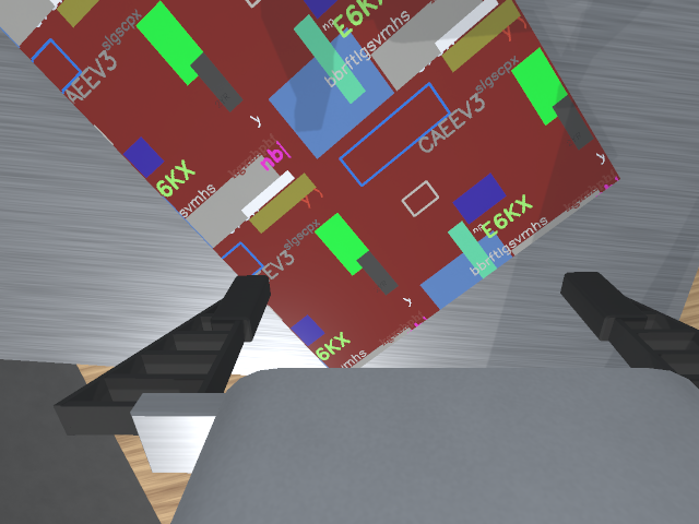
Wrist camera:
The estimated depth of the book located at (332, 142) from the camera is 182 mm.
The camera's distance to the spot at pixel (639, 56) comes out to 185 mm.
From the viewpoint of this photo, the spot at pixel (275, 311) is 205 mm away.
Along the camera's viewing axis, the spot at pixel (697, 265) is 217 mm out.
